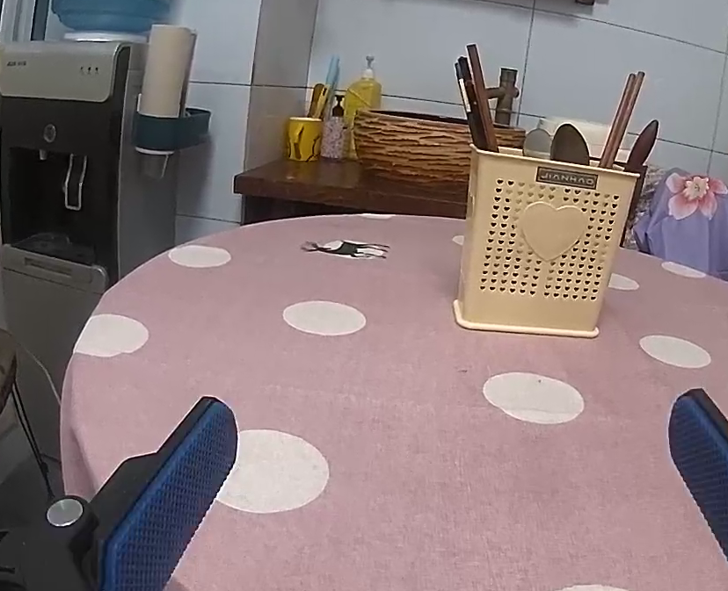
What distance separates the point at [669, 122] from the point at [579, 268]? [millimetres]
It's about 1163 millimeters.

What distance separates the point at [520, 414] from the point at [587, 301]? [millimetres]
It's about 163 millimeters.

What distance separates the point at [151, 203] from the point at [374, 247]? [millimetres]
It's about 609 millimeters.

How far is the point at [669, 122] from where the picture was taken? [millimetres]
About 1279 millimeters from the camera.

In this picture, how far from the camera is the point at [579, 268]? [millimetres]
I'd say 439 millimeters.

